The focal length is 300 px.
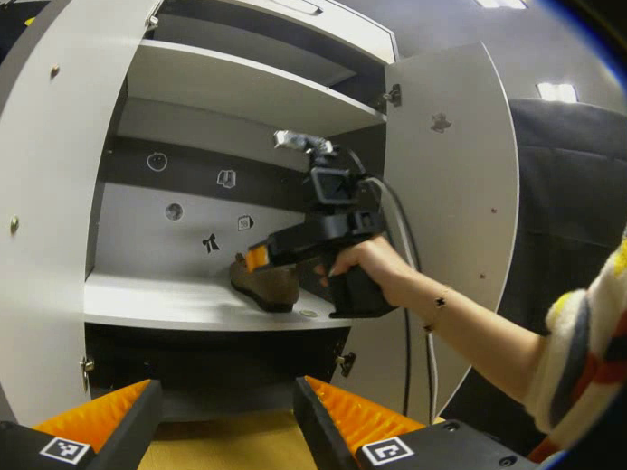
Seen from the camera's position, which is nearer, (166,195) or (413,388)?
(413,388)

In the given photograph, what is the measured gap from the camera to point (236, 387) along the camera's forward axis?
1.531 feet

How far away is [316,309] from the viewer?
0.55 m

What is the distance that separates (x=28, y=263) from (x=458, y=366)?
48.6 centimetres

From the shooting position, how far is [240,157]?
637 mm

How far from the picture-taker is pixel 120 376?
0.38 m

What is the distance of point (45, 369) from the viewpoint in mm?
128

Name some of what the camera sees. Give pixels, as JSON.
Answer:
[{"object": "cable", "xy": [406, 342]}]

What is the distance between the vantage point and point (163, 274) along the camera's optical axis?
55.9 centimetres

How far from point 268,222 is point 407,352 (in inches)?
17.77

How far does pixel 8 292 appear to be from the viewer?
8.2 centimetres

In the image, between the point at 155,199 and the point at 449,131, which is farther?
the point at 155,199

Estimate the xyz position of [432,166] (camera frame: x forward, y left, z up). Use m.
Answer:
(0.441, -0.202, 0.124)

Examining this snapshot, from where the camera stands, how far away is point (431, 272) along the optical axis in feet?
1.37

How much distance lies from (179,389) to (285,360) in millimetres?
274

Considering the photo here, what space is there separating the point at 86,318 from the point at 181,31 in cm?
67.4

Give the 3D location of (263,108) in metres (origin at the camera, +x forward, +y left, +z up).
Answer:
(0.572, 0.090, 0.312)

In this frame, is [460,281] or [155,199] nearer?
[460,281]
